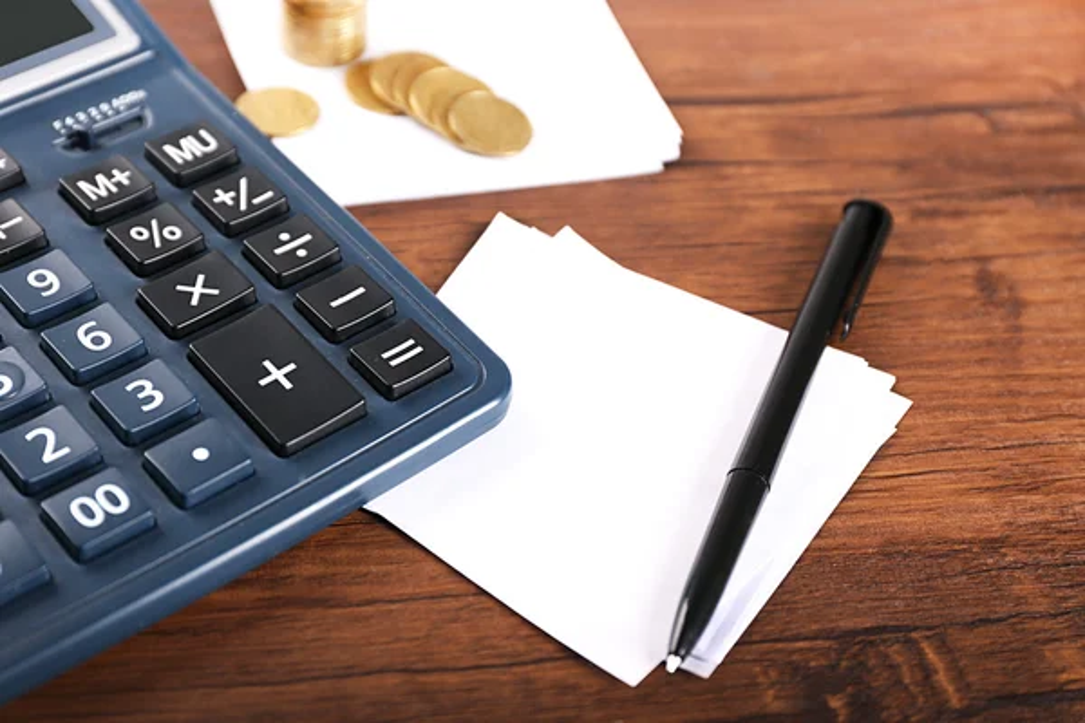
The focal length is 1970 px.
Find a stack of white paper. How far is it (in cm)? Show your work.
Pixel: (626, 450)
Opposite edges: (445, 302), (832, 508)
Size in pixels = sqrt((832 - 445)^2 + (508 - 302)^2) = 438 px
Physical size: about 10.6 cm
Distance = focal length * physical size / size in pixels = 1970 * 10.6 / 438 = 47.7 cm
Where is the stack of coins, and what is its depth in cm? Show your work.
Pixel: (442, 102)
Opposite edges: (351, 67), (530, 138)
Size in pixels = sqrt((530 - 351)^2 + (138 - 67)^2) = 193 px
Physical size: about 5.5 cm
Distance = focal length * physical size / size in pixels = 1970 * 5.5 / 193 = 56.1 cm
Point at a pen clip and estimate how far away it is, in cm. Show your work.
Pixel: (876, 246)
Opposite edges: (845, 338), (874, 201)
Size in pixels = sqrt((874 - 845)^2 + (338 - 201)^2) = 140 px
Physical size: about 3.8 cm
Distance = focal length * physical size / size in pixels = 1970 * 3.8 / 140 = 53.5 cm
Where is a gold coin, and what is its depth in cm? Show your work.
Pixel: (279, 111)
Opposite edges: (235, 103), (319, 116)
Size in pixels = sqrt((319 - 235)^2 + (116 - 103)^2) = 85 px
Physical size: about 2.3 cm
Distance = focal length * physical size / size in pixels = 1970 * 2.3 / 85 = 53.3 cm
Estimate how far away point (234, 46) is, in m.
0.571
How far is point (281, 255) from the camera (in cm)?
46.2
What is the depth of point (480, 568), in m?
0.451
